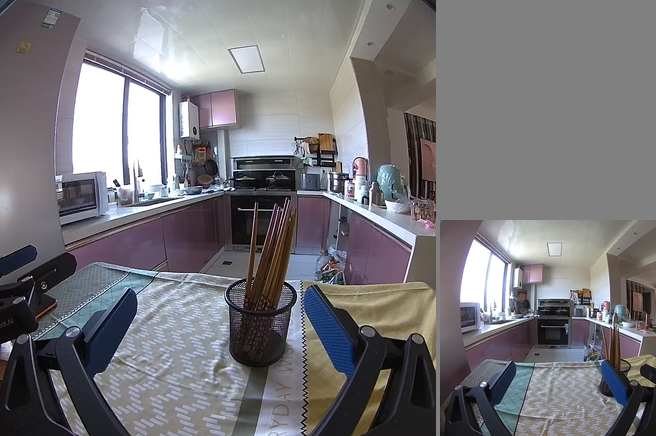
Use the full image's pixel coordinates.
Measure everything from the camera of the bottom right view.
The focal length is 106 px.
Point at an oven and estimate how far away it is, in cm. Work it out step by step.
Location: (553, 332)
Edges: (535, 332), (571, 332)
Apparent size = 571 − 535 = 36 px
Actual size ≈ 88.7 cm
Distance = focal length × actual size ÷ apparent size = 106 × 88.7 ÷ 36 = 261.2 cm
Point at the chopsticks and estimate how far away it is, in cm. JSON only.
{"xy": [613, 345], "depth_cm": 31.6}
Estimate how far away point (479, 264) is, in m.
1.100
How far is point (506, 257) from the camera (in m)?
1.789
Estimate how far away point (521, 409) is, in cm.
20.8
